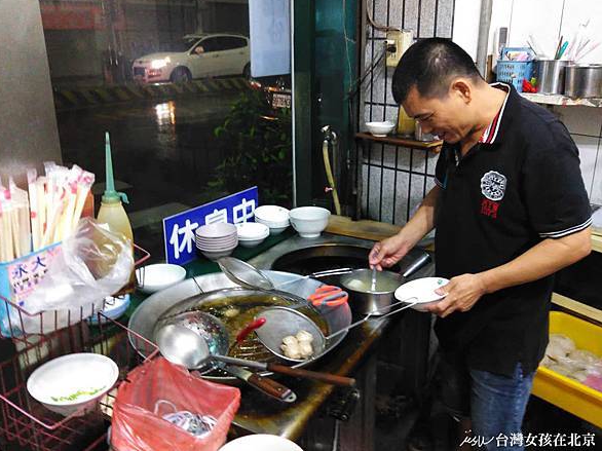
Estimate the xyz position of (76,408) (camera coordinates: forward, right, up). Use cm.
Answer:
(121, -53, -43)

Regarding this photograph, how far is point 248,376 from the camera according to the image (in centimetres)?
144

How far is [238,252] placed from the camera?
8.34ft

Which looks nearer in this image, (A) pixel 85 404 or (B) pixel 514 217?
(A) pixel 85 404

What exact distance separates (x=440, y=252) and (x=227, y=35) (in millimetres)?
1424

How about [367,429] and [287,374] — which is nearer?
[287,374]

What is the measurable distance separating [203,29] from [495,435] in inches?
84.0

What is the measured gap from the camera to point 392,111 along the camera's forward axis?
293cm

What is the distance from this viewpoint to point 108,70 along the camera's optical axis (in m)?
1.95

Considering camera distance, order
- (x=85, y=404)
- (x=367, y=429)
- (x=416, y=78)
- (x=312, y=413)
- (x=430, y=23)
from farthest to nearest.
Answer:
1. (x=430, y=23)
2. (x=367, y=429)
3. (x=416, y=78)
4. (x=312, y=413)
5. (x=85, y=404)

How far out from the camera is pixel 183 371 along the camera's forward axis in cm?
135

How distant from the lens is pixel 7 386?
5.08ft

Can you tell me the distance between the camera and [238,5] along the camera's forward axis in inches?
98.3

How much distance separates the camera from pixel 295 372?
4.69 ft

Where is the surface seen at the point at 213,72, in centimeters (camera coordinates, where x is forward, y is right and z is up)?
(243, -41, 72)

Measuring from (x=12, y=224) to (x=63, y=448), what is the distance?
717 mm

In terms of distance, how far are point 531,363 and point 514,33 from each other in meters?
1.94

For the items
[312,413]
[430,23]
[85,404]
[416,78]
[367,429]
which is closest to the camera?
[85,404]

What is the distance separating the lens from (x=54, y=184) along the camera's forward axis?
1317mm

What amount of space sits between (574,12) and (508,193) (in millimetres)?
1594

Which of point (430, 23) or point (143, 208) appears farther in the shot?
point (430, 23)

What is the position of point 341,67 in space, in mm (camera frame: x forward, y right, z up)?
(3012, 238, 928)

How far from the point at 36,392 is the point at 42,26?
1144mm
